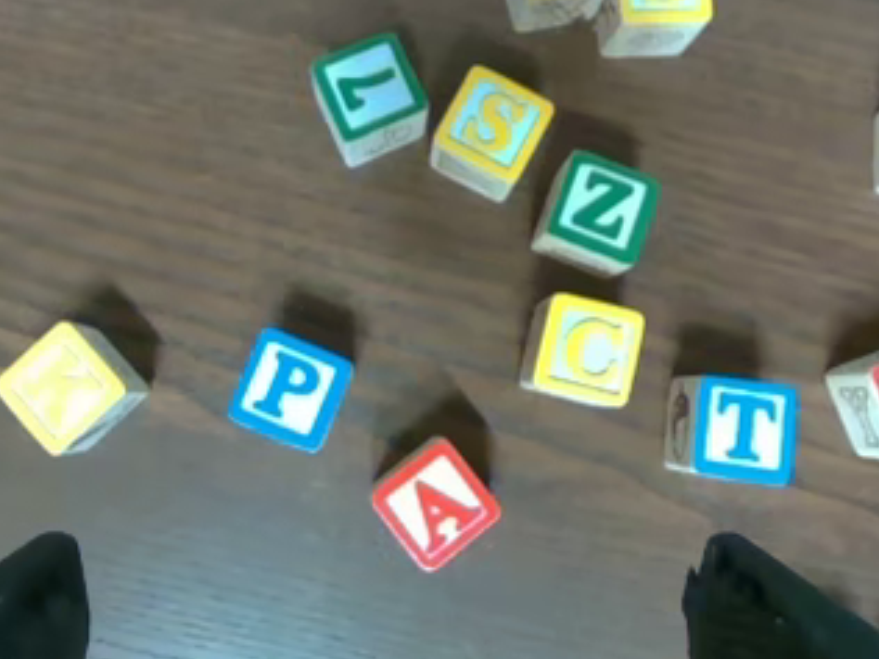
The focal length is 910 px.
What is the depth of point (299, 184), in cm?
31.8
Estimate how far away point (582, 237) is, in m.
0.284
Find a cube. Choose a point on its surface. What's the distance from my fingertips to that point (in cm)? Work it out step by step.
Where the fingertips would meet: at (370, 587), depth ≈ 9.5 cm
Cube: at (432, 501), depth ≈ 27.2 cm
Forward = object depth - fingertip depth = 27.2 - 9.5 = 17.7 cm
Right of the fingertips ≈ 1.7 cm
Down from the fingertips ≈ 3.6 cm
Total distance = √(forward² + right² + down²) = √(17.7² + 1.7² + 3.6²) = 18.1 cm
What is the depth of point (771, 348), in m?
0.309
